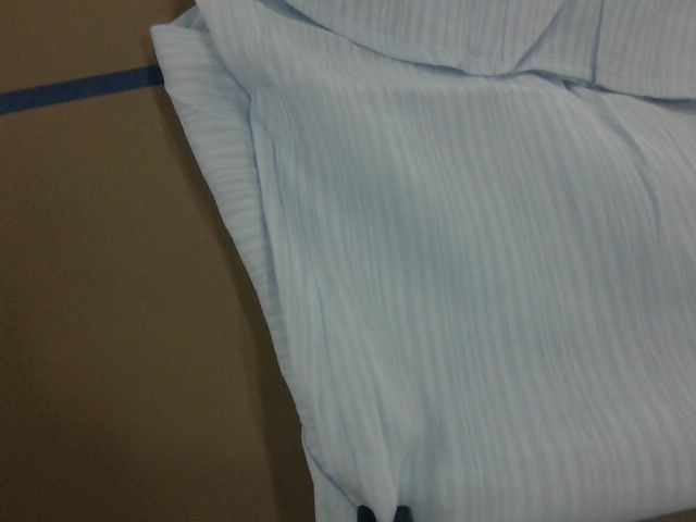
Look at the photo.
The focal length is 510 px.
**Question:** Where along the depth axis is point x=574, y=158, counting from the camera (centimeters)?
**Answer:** 20.7 centimeters.

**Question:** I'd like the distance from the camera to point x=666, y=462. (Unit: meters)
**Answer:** Depth: 0.182 meters.

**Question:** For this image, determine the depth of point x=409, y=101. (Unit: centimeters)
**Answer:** 21.0 centimeters, roughly.

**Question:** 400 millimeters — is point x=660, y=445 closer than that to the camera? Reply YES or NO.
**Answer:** YES

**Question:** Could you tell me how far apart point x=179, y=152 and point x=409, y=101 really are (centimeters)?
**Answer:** They're about 9.7 centimeters apart.

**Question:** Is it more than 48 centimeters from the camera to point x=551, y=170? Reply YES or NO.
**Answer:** NO

